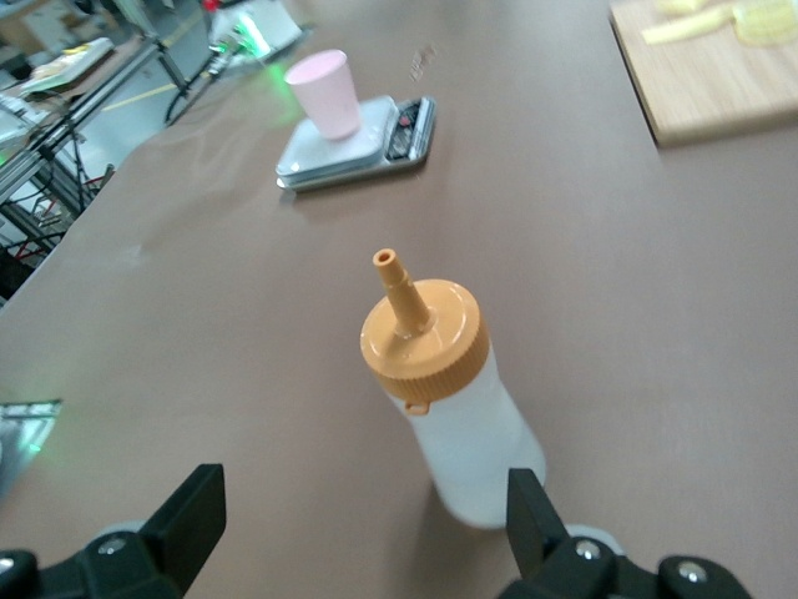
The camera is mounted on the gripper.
Q1. Does the pink cup seen at 319,80 measure less than 3 cm from side to side? (yes/no)
A1. No

Q2. What does the pink cup seen at 319,80 measure lengthwise?
A2. Roughly 10.4 cm at its longest.

Q3. For the bottle seen at 425,340 and the scale seen at 392,140, whose distance to the camera is larger?
A3. The scale sits farther back.

